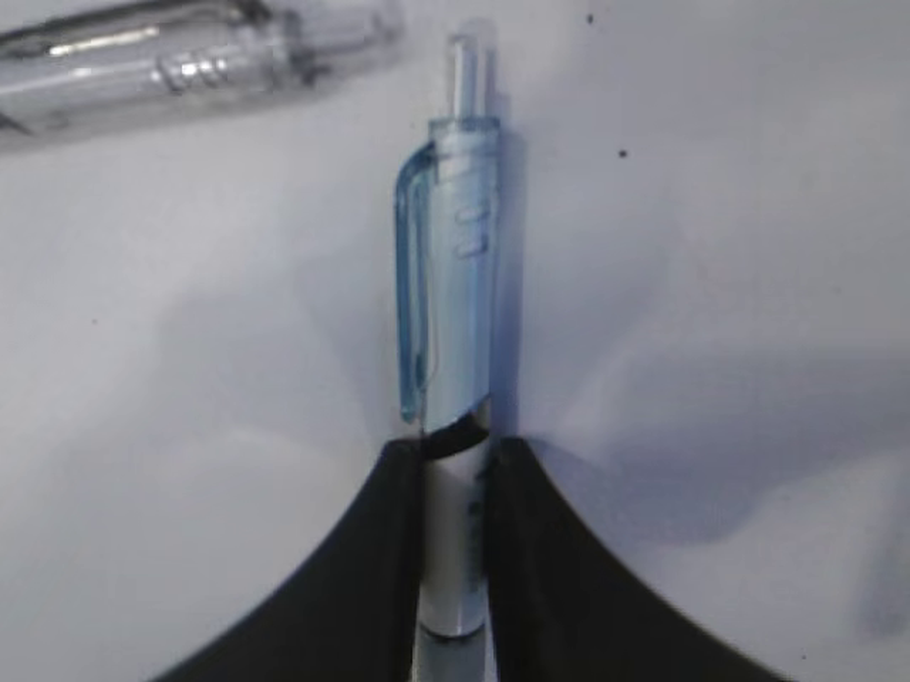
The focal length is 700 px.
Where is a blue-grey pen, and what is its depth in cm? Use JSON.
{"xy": [447, 195], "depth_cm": 10.2}
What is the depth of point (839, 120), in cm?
10.4
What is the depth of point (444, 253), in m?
0.103
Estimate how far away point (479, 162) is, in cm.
10.1
